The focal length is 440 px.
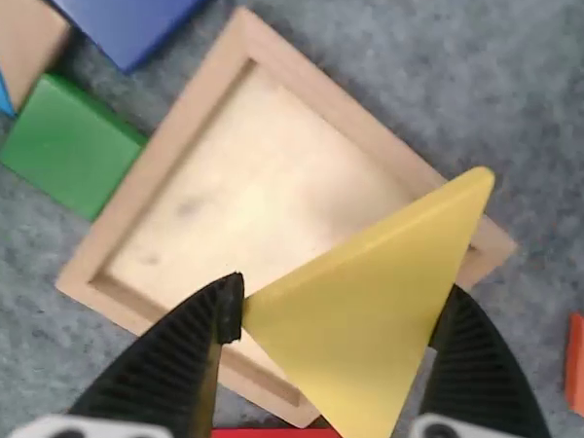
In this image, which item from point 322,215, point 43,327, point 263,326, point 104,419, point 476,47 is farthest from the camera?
point 43,327

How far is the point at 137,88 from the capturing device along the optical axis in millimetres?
162

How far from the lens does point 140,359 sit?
9.0cm

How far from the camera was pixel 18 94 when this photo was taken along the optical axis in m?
0.156

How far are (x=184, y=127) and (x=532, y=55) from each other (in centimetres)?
12.0

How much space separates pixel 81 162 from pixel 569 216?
186 millimetres

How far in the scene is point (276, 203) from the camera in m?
0.172

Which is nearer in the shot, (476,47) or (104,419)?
(104,419)

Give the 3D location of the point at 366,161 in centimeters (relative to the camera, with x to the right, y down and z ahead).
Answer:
(2.7, -2.1, 16.3)

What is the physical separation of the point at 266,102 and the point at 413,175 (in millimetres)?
58

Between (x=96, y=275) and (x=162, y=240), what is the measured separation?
3.2 centimetres

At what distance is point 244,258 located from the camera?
0.179 metres

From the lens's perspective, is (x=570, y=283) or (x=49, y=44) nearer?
(x=49, y=44)

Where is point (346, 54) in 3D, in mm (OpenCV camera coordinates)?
(18, -55, 150)

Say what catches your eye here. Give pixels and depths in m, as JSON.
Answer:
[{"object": "large yellow wooden triangle", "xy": [371, 330], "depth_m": 0.118}]

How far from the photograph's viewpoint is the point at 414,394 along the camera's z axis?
0.215 metres

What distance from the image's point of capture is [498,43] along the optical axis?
148 mm

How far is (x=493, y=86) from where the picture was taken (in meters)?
0.154
